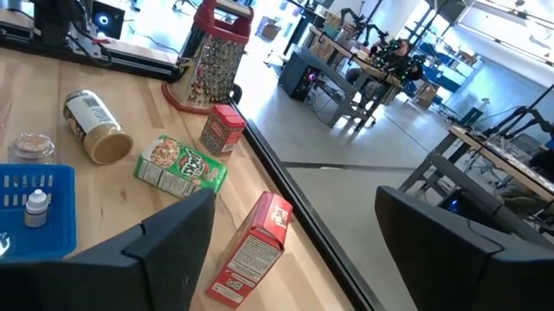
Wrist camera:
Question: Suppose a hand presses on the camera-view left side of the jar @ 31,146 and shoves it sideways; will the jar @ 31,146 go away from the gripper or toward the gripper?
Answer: Toward the gripper

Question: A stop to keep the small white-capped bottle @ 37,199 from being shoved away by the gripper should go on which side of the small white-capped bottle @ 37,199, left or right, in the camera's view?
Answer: Left

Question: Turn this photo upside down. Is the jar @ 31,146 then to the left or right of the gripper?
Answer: Right

